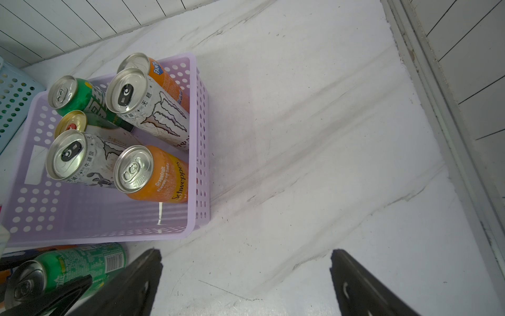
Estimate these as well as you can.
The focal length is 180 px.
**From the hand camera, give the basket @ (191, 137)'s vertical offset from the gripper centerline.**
Up: 0.5 centimetres

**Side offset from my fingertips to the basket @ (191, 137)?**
Left: 7.5 centimetres

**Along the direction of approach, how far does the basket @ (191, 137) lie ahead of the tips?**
16.1 centimetres

